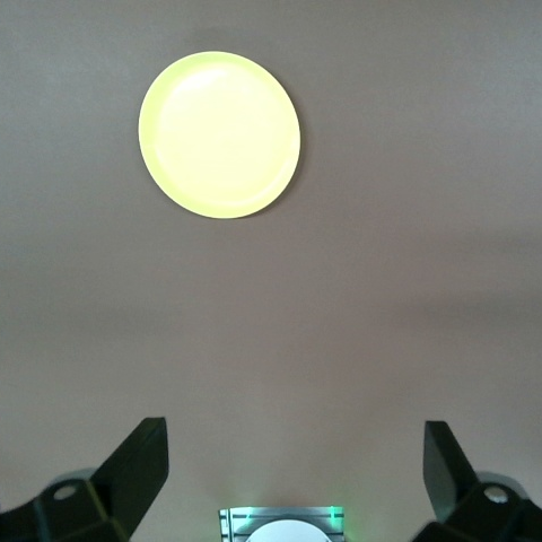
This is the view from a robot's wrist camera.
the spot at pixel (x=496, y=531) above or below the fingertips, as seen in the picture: below
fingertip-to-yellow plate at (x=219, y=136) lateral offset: left by 115 mm
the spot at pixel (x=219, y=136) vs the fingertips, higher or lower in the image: higher
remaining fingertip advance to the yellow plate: 373 mm
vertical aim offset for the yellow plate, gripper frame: up by 179 mm
